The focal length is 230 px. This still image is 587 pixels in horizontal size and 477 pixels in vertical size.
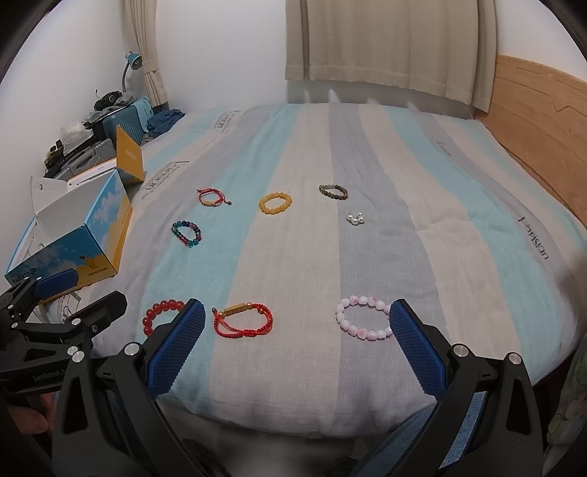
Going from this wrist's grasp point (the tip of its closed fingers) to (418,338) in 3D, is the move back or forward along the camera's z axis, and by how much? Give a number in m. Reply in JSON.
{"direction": "back", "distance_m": 0.053}

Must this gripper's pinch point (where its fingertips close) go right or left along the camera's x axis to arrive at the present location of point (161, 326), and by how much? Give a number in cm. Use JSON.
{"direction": "left", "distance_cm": 6.0}

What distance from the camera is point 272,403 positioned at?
19.2cm

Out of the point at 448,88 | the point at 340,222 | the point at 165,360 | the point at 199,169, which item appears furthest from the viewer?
the point at 448,88

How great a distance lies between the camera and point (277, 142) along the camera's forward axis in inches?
28.94

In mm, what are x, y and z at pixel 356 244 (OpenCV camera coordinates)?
(89, 9, 347)

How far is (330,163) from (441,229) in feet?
1.128

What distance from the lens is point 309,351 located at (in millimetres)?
231

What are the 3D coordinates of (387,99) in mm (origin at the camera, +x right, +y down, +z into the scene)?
(512, -820, 1071)

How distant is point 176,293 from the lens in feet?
0.939

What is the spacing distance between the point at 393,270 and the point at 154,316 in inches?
13.78

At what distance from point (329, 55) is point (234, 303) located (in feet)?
3.922

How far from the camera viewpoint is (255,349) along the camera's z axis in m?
0.232

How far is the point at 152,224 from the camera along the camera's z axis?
0.400 meters

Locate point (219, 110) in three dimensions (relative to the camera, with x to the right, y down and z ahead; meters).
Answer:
(-0.471, -0.751, 1.105)

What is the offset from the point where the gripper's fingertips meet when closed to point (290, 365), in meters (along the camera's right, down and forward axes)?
(-0.012, 0.101, 0.090)

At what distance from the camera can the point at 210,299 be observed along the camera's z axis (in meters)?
0.281

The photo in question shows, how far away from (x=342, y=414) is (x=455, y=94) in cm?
148.8

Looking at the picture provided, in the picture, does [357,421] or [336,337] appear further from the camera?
[336,337]

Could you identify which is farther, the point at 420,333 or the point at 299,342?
the point at 299,342

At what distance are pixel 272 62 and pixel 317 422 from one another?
1443 mm

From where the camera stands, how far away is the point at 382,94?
105.5 centimetres

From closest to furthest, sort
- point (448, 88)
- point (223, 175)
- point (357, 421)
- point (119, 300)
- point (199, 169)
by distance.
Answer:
point (119, 300) → point (357, 421) → point (223, 175) → point (199, 169) → point (448, 88)

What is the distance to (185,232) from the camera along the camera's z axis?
15.03 inches

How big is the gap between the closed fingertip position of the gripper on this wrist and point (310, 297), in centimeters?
15.9

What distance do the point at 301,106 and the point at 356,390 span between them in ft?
4.089

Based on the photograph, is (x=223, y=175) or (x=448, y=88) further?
(x=448, y=88)
